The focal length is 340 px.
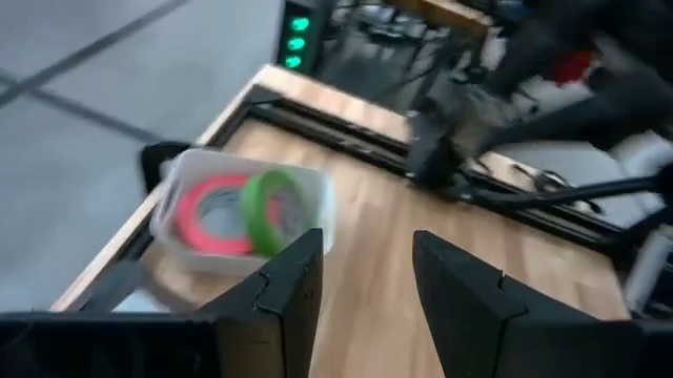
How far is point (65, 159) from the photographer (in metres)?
1.426

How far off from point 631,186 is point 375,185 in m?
0.404

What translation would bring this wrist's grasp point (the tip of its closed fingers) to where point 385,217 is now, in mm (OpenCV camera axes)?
(66, 23, 452)

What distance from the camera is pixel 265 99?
2.073ft

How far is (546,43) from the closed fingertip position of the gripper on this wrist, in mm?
164

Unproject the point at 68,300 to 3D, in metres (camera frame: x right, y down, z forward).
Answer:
(-0.282, 0.114, 0.352)

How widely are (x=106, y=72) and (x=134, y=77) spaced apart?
13.4 centimetres

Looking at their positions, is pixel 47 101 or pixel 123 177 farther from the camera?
pixel 47 101

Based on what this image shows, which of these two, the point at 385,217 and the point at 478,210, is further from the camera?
the point at 478,210

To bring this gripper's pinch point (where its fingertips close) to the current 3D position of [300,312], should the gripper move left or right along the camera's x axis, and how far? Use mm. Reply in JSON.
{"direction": "left", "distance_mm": 18}

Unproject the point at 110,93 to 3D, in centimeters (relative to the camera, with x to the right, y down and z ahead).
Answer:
(-117.8, -50.8, 174.2)

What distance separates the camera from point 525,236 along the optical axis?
623mm

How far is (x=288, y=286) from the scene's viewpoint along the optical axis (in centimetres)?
6.9

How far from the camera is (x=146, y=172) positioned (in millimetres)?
493

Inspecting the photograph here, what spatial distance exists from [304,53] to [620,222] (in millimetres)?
1872

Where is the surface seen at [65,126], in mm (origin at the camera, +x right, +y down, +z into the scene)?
(-1244, -300, 1533)

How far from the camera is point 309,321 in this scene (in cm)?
8.3

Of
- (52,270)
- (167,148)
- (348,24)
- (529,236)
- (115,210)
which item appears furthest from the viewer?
(348,24)

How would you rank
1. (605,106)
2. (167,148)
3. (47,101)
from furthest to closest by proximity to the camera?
1. (47,101)
2. (167,148)
3. (605,106)

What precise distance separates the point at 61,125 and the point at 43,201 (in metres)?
0.439

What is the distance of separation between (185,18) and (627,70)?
281.1cm

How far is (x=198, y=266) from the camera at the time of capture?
1.322 ft

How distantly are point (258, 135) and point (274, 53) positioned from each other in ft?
6.030

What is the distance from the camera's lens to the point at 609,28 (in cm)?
18.3

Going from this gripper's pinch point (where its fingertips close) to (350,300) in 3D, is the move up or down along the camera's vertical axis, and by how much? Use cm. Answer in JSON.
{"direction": "down", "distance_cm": 12.5}

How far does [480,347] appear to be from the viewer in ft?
0.217

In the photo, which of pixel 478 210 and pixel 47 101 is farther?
pixel 47 101
